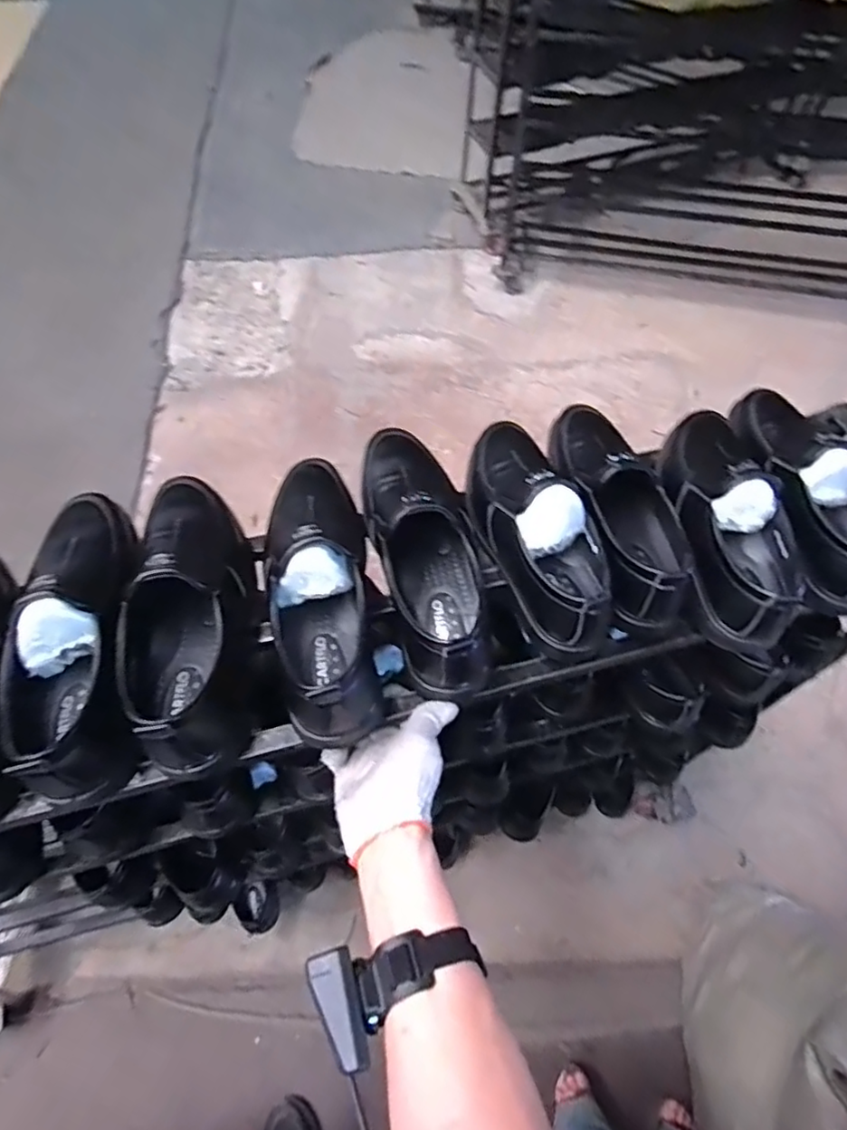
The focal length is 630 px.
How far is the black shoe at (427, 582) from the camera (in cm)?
59.3
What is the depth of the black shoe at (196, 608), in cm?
55.9
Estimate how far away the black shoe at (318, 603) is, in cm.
56.8
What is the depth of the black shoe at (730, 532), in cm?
61.1
